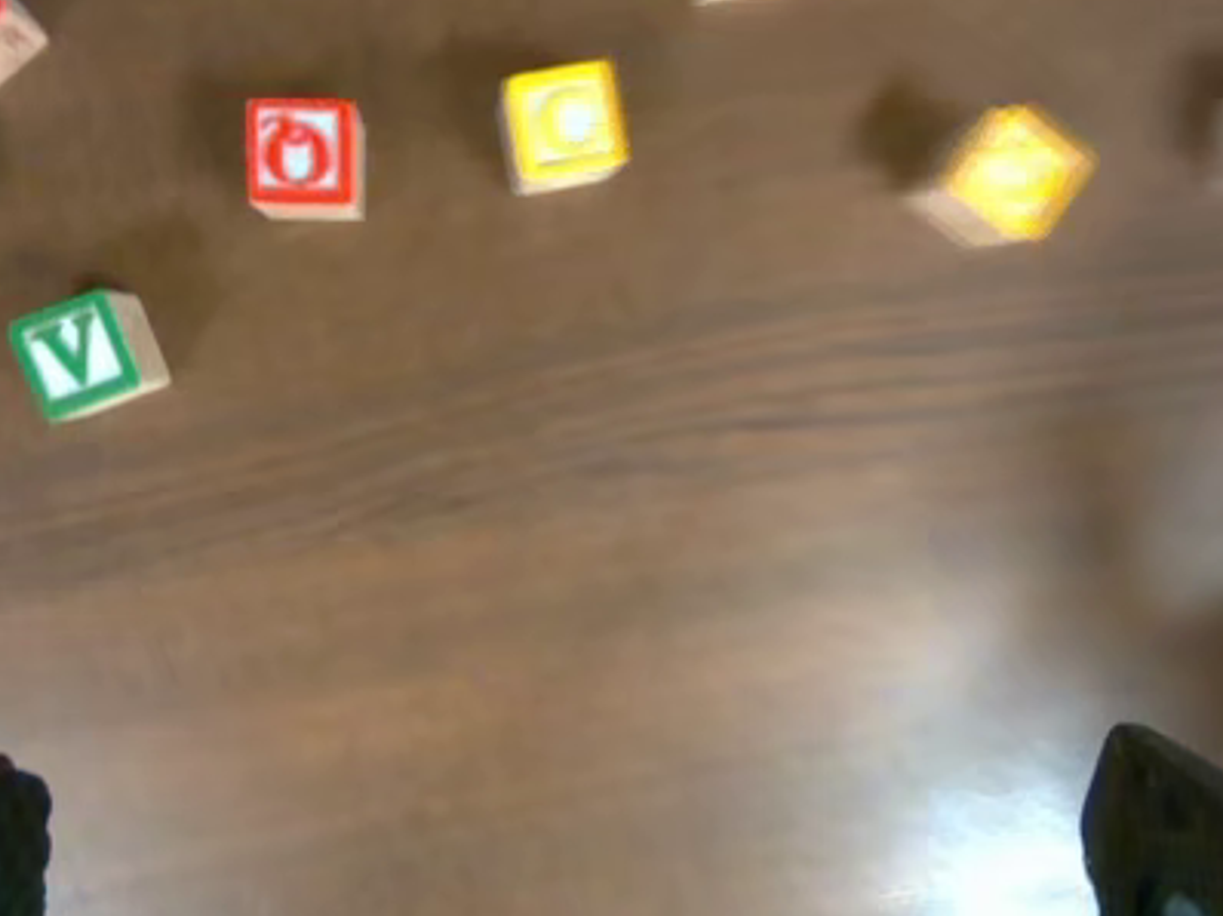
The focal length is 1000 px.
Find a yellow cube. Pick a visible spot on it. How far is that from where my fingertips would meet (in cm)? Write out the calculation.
Where the fingertips would meet: pixel (527, 810), depth ≈ 9.5 cm
Yellow cube: pixel (557, 102), depth ≈ 30.3 cm
Forward = object depth - fingertip depth = 30.3 - 9.5 = 20.8 cm
Right of the fingertips ≈ 0.7 cm
Down from the fingertips ≈ -14.1 cm
Total distance = √(forward² + right² + down²) = √(20.8² + 0.7² + (-14.1)²) = 25.1 cm
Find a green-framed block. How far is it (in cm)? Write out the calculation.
Location: (87, 348)
Edges: (69, 303), (108, 406)
Apparent size = √((108 - 69)² + (406 - 303)²) = 110 px
Physical size ≈ 3.4 cm
Distance from the camera = focal length × physical size / apparent size = 1000 × 3.4 / 110 = 30.9 cm
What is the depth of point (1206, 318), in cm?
37.2
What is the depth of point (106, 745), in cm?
33.6
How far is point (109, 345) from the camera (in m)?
0.305
